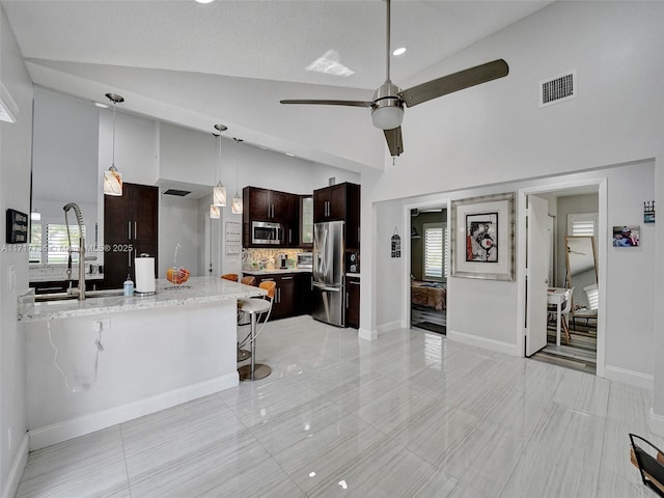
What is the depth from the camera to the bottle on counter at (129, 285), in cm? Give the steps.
Edge pixels: (128, 273), (128, 296)
Actual size across the view ≈ 20.6 cm
Size in pixels = 296 − 273 = 23 px
Focal length ≈ 290 px
Depth = focal length × actual size / size in pixels = 290 × 20.6 / 23 = 259.7 cm
